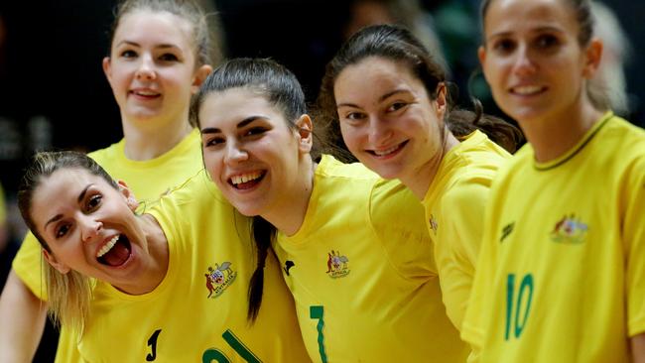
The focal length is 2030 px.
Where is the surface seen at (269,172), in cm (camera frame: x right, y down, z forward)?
(-14, -3, 544)

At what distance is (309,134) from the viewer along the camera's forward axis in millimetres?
5719

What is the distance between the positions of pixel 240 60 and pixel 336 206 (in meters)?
0.53

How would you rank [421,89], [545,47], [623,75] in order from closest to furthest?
[545,47], [421,89], [623,75]

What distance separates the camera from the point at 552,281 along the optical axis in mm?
3645

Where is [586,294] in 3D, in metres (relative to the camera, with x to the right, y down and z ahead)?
(0.46, 0.20, 3.53)

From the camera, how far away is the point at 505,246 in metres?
3.92

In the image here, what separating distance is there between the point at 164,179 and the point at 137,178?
0.41 feet

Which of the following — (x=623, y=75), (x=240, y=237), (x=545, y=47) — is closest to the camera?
(x=545, y=47)

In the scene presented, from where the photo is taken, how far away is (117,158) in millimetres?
7023

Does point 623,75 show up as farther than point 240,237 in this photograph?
Yes

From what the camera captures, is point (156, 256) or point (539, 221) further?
point (156, 256)

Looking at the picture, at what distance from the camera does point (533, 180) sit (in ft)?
12.7

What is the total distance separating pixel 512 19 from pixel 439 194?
1243 mm

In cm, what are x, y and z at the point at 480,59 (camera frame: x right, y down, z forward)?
(31, -24, 399)

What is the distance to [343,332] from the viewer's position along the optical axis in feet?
17.8

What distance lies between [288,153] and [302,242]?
10.7 inches

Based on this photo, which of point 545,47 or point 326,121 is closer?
point 545,47

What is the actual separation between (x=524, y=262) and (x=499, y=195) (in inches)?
11.5

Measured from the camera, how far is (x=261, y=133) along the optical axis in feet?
17.9

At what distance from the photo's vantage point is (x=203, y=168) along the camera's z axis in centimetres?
639

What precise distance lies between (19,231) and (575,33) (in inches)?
255

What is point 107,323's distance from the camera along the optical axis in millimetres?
5969
